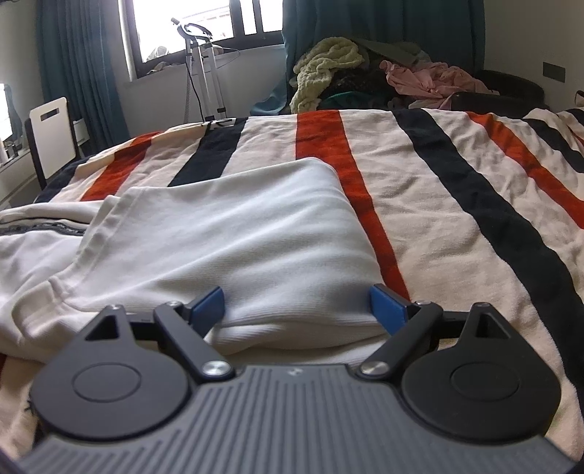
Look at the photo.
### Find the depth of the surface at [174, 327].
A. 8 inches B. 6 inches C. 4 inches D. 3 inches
D. 3 inches

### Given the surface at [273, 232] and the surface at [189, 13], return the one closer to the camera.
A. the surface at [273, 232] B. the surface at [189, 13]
A. the surface at [273, 232]

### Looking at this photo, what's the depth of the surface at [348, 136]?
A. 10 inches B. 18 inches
B. 18 inches

